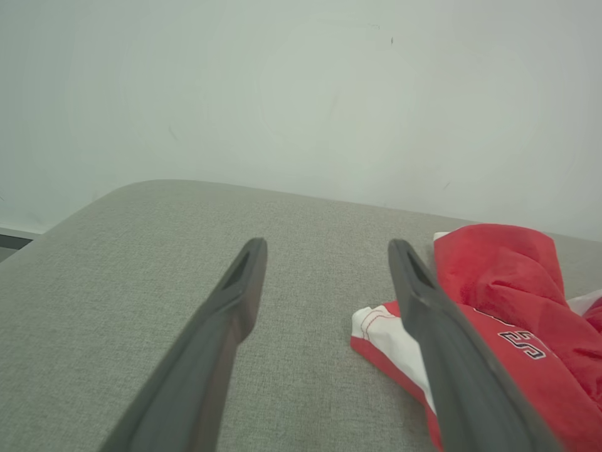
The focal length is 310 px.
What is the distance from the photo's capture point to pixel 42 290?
0.267m

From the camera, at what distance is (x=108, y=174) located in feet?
2.294

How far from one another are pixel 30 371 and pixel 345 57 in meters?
0.605

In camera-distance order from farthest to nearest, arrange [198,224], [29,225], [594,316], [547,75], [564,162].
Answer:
[29,225]
[564,162]
[547,75]
[198,224]
[594,316]

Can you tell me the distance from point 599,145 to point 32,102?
3.877ft

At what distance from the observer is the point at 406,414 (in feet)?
0.636

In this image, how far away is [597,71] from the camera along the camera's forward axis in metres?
0.532

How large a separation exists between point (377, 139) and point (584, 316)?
0.464m

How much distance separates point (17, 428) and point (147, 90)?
0.603 meters

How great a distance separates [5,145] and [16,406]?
2.487 feet

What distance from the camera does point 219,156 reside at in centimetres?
66.1

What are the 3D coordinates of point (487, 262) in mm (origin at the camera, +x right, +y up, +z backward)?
(168, -33, -263)

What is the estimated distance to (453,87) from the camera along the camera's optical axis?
56.7 cm

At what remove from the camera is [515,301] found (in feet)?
0.705

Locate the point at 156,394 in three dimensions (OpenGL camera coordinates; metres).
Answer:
(-0.028, -0.033, -0.058)

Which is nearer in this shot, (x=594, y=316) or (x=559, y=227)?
(x=594, y=316)

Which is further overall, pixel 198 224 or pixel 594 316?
pixel 198 224

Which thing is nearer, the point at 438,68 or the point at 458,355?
the point at 458,355

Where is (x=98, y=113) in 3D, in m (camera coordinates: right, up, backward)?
(-0.416, 0.231, -0.641)

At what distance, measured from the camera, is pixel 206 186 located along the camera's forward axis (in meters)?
0.497

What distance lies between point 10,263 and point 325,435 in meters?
0.336

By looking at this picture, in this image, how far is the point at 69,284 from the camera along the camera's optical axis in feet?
0.903

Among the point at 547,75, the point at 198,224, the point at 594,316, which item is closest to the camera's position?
the point at 594,316
